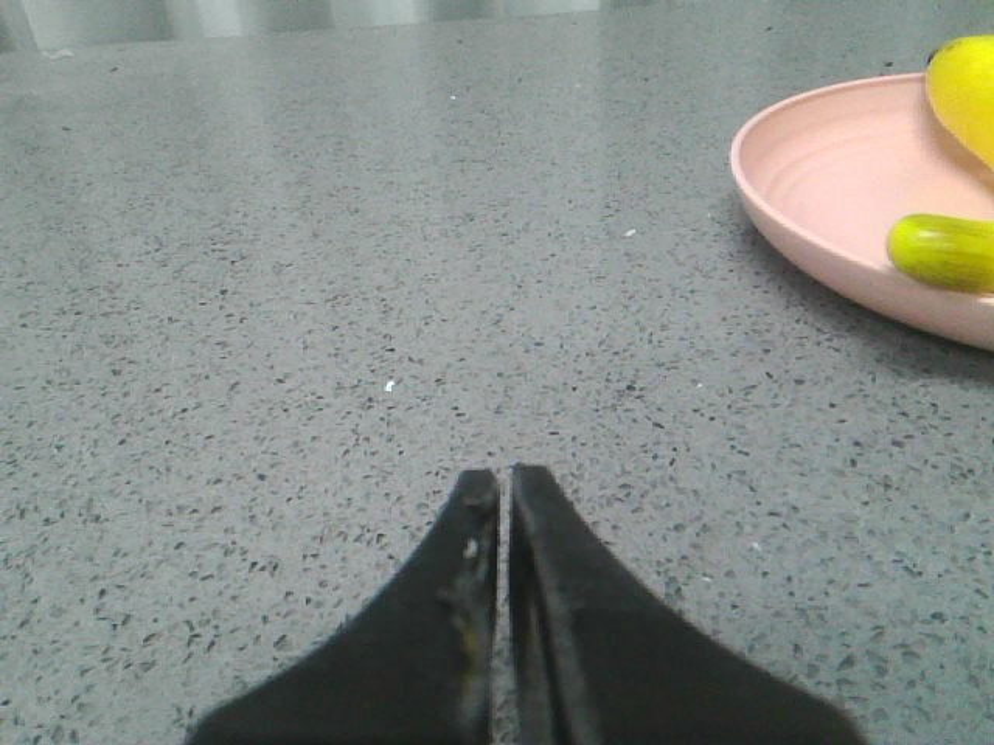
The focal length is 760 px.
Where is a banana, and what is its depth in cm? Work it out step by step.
Position in the image: (943, 250)
Endpoints: (938, 287), (946, 216)
Apparent size = sqrt((946 - 938)**2 + (287 - 216)**2) = 71 px
True size ~ 1.7 cm
Depth = focal length * true size / apparent size = 760 * 1.7 / 71 = 18.2 cm
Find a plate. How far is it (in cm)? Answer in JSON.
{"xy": [823, 173], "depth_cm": 30.6}
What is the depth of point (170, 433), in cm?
21.1
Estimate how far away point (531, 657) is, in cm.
8.6
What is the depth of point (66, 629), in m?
0.160
